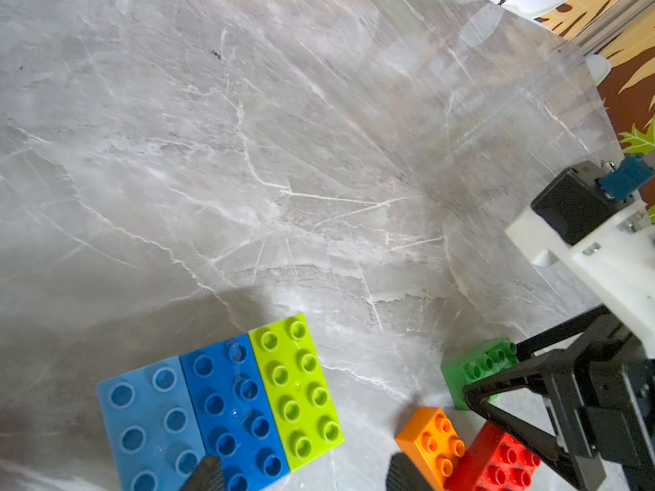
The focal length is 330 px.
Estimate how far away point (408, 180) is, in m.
0.296
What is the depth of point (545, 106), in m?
0.458
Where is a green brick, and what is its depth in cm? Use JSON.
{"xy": [284, 349], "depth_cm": 16.5}
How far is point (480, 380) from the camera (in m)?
0.221
